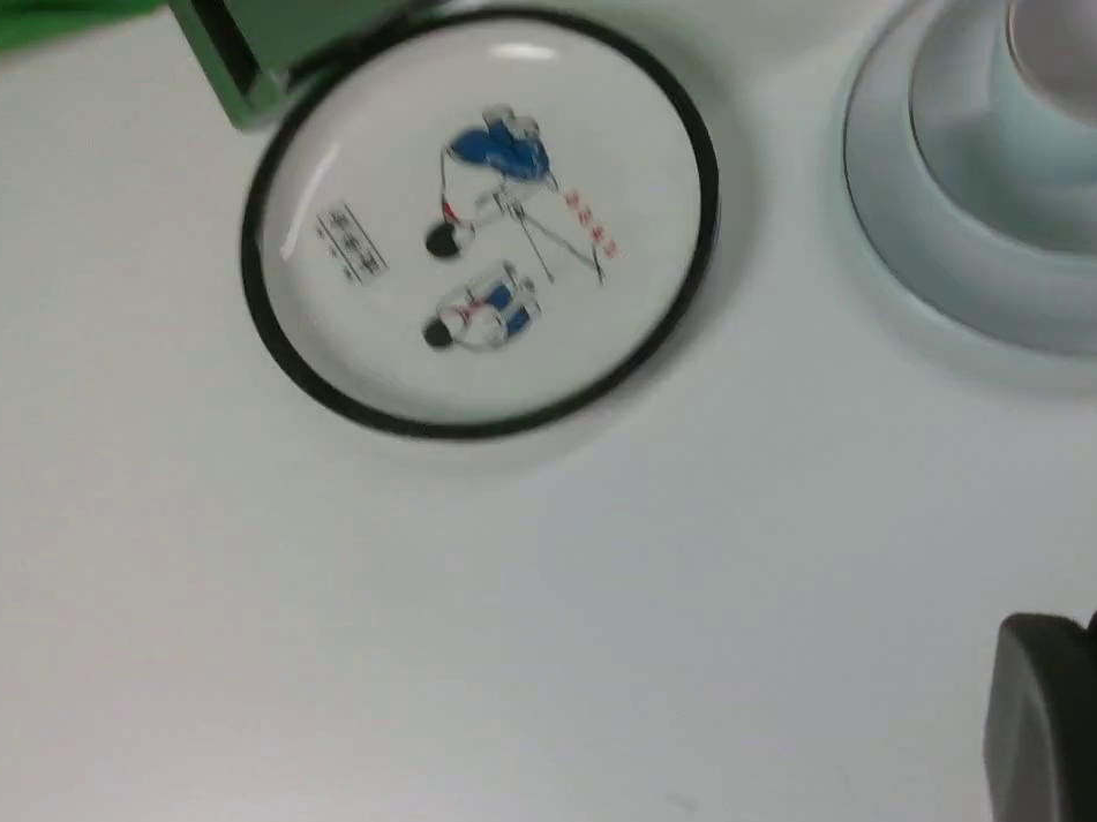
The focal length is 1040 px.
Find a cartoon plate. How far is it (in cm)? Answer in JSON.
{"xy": [479, 234], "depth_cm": 41.7}
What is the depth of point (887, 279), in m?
0.399
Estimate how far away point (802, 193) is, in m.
0.413
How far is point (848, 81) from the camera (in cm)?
40.1
